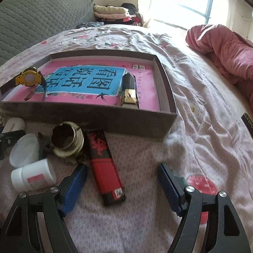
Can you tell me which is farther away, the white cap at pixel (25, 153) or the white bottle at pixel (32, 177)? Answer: white cap
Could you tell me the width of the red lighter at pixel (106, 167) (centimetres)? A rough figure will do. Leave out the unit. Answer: 2
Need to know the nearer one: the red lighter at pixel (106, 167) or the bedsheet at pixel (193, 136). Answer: red lighter
